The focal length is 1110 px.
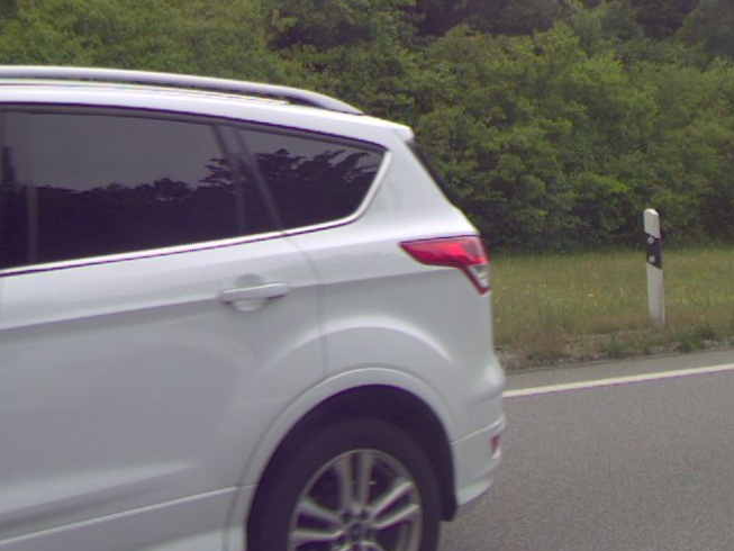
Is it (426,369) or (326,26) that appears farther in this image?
(326,26)

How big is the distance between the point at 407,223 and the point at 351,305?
404 millimetres

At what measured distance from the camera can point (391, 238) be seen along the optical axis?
141 inches

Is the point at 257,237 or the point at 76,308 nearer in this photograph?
the point at 76,308

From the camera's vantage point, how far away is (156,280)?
2.97 meters

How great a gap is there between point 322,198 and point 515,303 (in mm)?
804

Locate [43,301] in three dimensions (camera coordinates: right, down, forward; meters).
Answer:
(-0.87, 0.07, 2.93)

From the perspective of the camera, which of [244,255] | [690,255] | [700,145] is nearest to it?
[244,255]

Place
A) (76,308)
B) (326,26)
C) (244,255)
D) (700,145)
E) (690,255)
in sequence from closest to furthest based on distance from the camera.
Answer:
(76,308), (244,255), (690,255), (326,26), (700,145)

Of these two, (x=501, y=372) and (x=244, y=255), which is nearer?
(x=244, y=255)

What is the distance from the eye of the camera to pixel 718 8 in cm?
5762

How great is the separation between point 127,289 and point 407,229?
96 cm

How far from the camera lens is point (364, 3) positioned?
2281 cm

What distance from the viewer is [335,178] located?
355 cm

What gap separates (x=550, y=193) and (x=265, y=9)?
1956 centimetres

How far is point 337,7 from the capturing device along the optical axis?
23223mm

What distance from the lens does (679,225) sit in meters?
4.53

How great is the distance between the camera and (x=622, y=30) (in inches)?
2223

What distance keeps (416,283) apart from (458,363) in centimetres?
31

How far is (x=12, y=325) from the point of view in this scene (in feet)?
9.33

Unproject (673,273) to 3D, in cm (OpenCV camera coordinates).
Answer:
(116, -2, 439)

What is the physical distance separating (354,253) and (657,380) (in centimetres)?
150

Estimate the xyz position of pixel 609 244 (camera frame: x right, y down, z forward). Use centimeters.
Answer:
(88, -11, 417)
